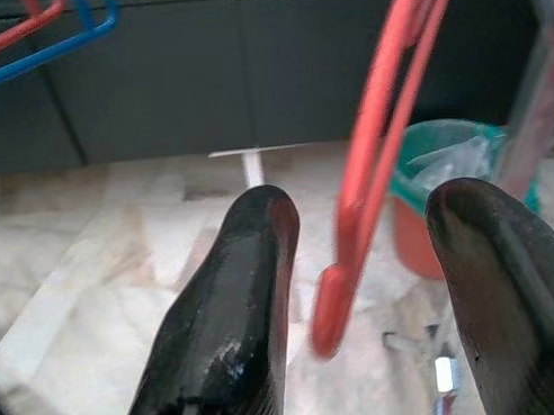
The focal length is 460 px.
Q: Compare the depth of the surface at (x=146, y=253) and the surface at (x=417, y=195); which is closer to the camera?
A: the surface at (x=417, y=195)
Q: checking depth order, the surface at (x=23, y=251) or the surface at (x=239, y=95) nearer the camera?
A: the surface at (x=239, y=95)
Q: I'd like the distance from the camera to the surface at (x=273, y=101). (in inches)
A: 34.5 in
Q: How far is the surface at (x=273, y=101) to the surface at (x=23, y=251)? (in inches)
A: 26.8 in
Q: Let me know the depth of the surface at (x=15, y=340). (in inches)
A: 35.1 in
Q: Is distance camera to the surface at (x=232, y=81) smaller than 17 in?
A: no
